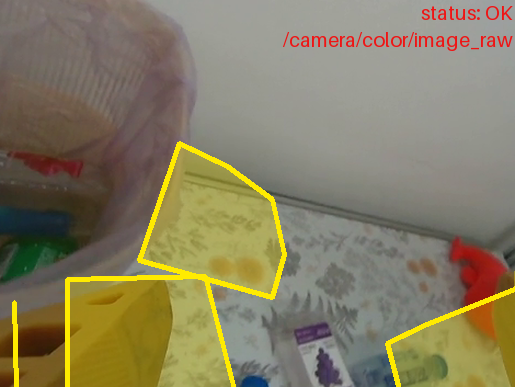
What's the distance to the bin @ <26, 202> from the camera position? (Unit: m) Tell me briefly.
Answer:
Close to 0.320 meters.
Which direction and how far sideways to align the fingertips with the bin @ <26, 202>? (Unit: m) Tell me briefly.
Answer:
Best guess: 0.226 meters to the left.
